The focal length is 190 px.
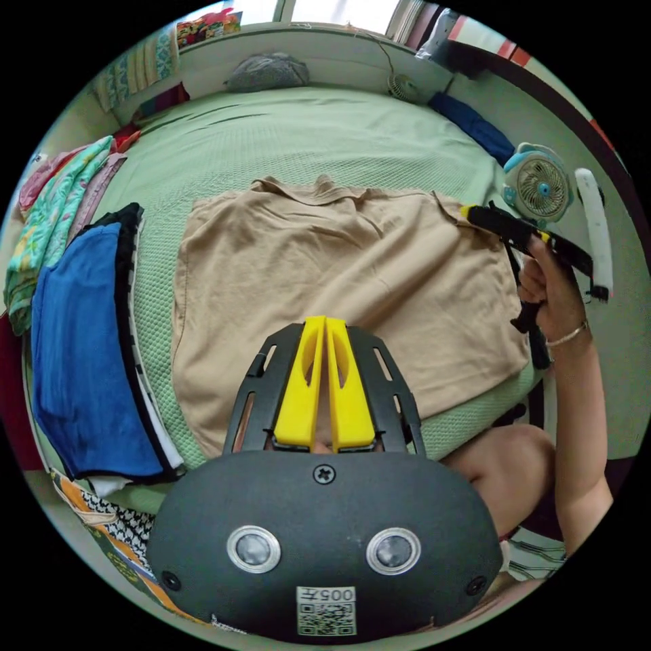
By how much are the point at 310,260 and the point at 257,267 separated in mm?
60

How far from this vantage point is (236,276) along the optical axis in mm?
193

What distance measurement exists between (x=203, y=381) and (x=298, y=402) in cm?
15.5

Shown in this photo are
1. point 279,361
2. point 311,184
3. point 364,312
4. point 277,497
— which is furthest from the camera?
point 311,184

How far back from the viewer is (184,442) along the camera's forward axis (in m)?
0.162

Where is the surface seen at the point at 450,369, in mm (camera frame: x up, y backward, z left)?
(-51, -220, -163)

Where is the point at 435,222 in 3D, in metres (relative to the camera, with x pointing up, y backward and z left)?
(0.178, -0.252, -0.175)

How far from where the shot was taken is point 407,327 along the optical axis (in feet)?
0.732

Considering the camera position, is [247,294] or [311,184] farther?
[311,184]

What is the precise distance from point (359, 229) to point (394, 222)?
2.80 inches

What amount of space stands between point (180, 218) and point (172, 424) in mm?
278

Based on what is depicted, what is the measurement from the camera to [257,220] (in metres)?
0.202

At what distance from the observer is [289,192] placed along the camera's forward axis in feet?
0.722

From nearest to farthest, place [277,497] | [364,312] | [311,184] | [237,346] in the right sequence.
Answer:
1. [277,497]
2. [237,346]
3. [364,312]
4. [311,184]

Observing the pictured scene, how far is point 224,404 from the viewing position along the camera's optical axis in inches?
6.79

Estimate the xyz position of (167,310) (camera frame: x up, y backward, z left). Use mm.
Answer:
(24, -174, 187)

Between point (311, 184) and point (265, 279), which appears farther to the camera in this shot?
point (311, 184)

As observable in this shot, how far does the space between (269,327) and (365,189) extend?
0.848 feet

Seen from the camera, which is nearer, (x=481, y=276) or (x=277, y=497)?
(x=277, y=497)

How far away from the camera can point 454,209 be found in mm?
270

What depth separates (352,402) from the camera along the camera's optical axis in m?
0.075

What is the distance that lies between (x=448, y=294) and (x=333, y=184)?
22.8cm

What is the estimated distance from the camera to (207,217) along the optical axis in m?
0.201
